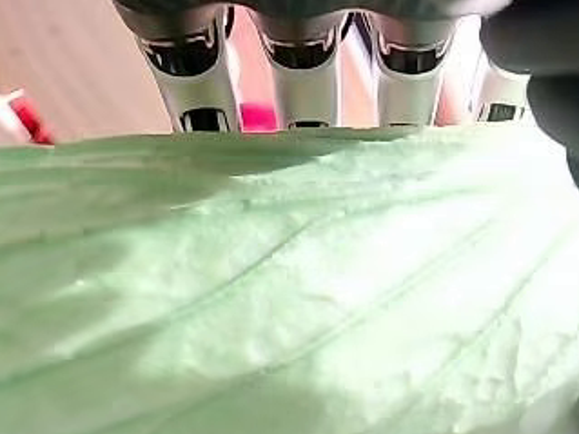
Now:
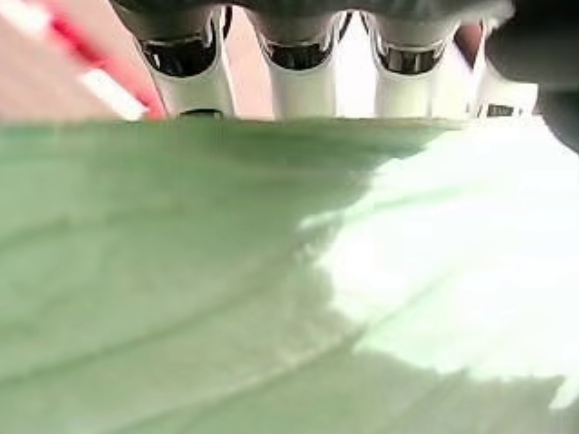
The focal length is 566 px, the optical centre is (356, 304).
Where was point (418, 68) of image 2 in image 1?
on the gripper
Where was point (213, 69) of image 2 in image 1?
on the gripper
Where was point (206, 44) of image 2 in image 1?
on the gripper
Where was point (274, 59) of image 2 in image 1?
on the gripper
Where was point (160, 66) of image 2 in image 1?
on the gripper
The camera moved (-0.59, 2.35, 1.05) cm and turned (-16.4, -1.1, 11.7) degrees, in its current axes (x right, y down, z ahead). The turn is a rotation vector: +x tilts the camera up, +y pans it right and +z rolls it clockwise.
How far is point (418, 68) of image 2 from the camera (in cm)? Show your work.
Match in image 1: it moves with the camera, so can't triangulate
Depth ≈ 12.8 cm
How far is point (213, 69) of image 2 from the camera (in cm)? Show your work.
Match in image 1: it moves with the camera, so can't triangulate
Depth ≈ 11.4 cm
